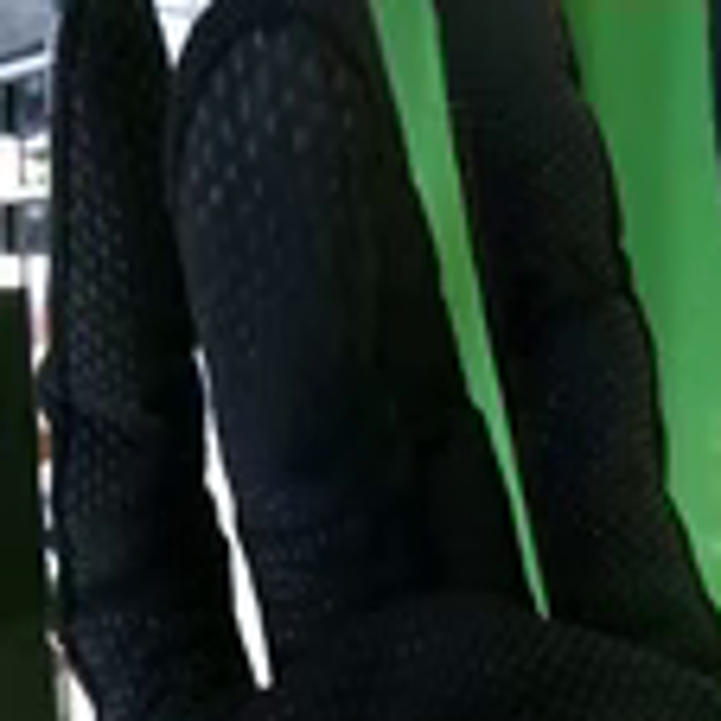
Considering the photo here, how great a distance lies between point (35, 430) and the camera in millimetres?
631

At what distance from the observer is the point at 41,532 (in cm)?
62.9

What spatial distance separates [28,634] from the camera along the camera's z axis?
61.7 centimetres

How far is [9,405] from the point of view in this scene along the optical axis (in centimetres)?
61.3

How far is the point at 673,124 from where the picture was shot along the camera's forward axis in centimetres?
72.1

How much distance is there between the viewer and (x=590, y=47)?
29.81 inches

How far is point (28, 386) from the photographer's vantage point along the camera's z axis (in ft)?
2.058

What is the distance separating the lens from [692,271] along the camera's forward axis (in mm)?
710
